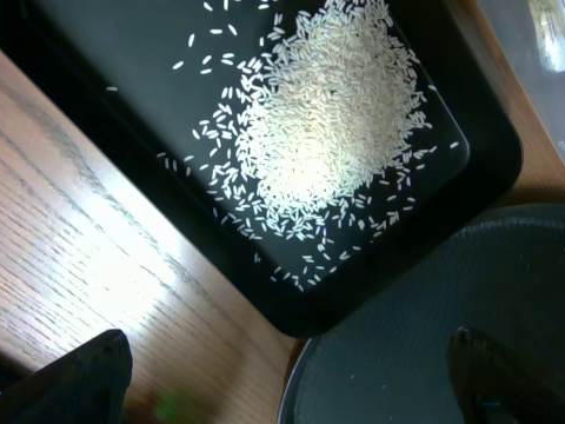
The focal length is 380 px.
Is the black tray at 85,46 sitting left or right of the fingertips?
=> Left
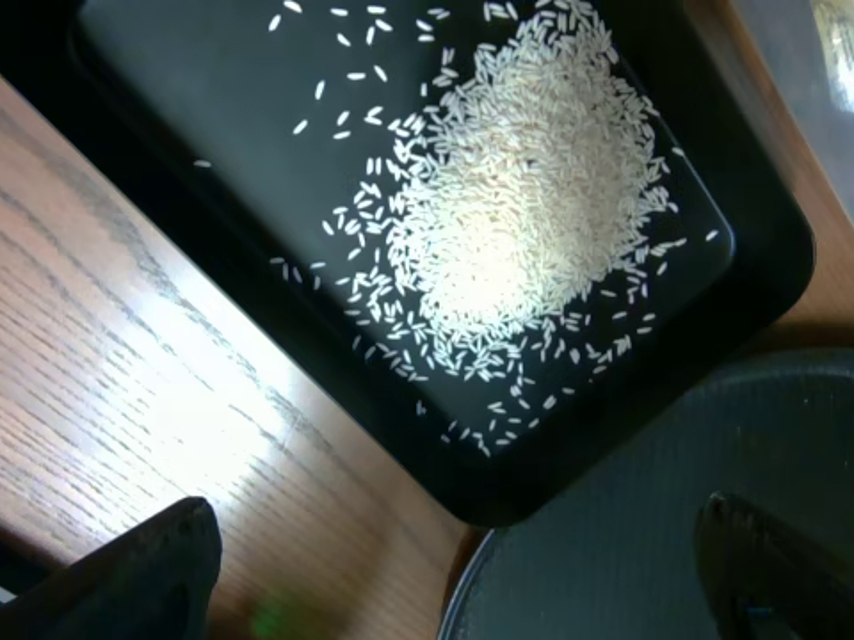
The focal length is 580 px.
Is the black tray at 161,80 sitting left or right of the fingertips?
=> Left
